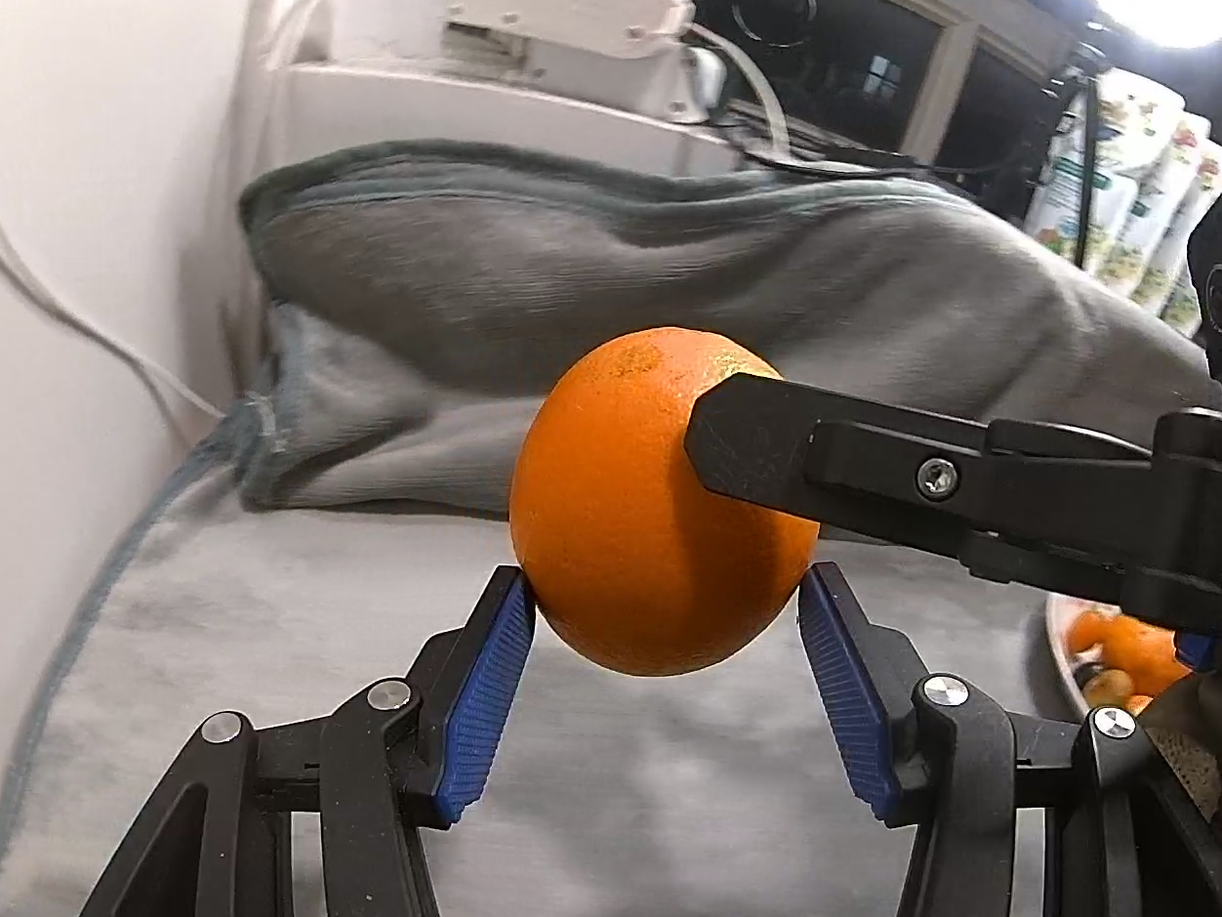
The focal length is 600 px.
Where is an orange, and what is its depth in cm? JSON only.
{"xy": [649, 572], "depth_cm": 10.1}
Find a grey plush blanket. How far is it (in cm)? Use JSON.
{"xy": [666, 863], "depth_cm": 16.3}
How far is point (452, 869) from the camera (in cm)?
14.1
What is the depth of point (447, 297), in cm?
25.0
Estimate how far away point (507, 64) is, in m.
0.287
